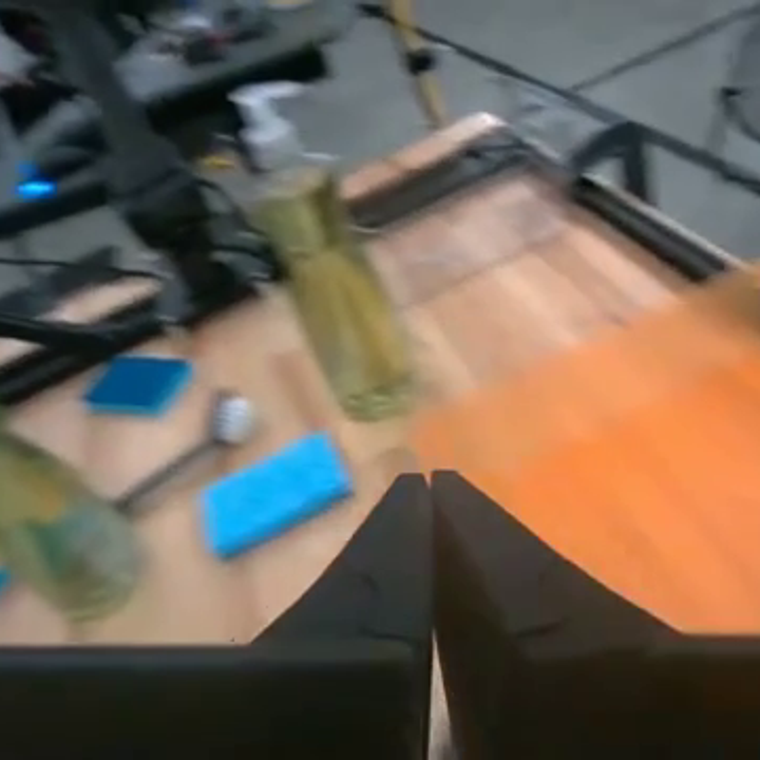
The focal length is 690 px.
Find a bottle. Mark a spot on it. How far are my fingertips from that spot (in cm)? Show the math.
Where the fingertips would meet: pixel (430, 500), depth ≈ 10.9 cm
Bottle: pixel (353, 330), depth ≈ 48.3 cm
Forward = object depth - fingertip depth = 48.3 - 10.9 = 37.4 cm
Right of the fingertips ≈ -1.8 cm
Down from the fingertips ≈ -5.6 cm
Distance = √(forward² + right² + down²) = √(37.4² + (-1.8)² + (-5.6)²) = 37.9 cm
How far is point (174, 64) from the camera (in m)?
1.02
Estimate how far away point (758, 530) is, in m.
0.36
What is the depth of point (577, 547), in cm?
39.2
